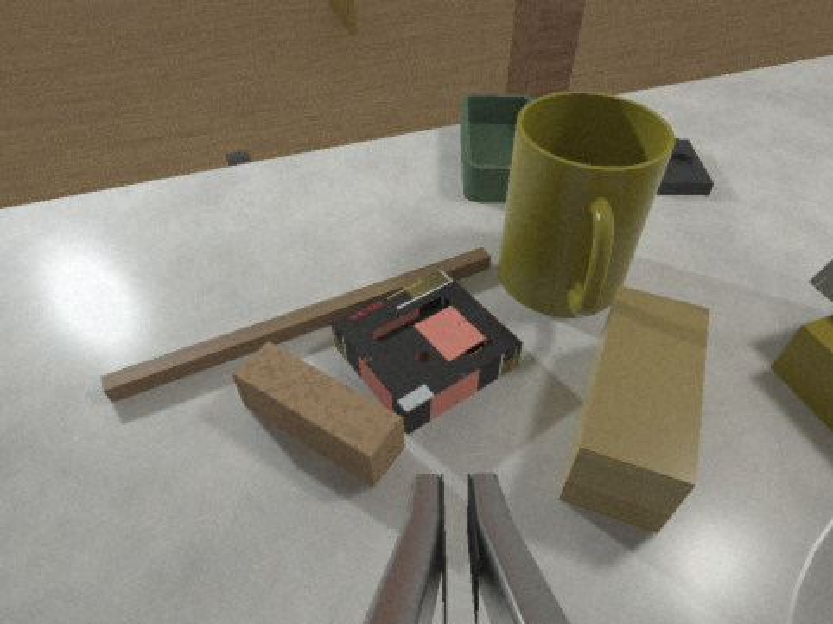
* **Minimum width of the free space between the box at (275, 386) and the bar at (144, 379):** 0.023 m
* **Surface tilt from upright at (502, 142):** 90 degrees
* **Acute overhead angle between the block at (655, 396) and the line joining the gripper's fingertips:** 68 degrees
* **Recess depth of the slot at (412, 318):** 0.007 m
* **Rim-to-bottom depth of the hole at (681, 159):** 0.006 m
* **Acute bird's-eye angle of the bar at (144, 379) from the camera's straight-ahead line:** 64 degrees
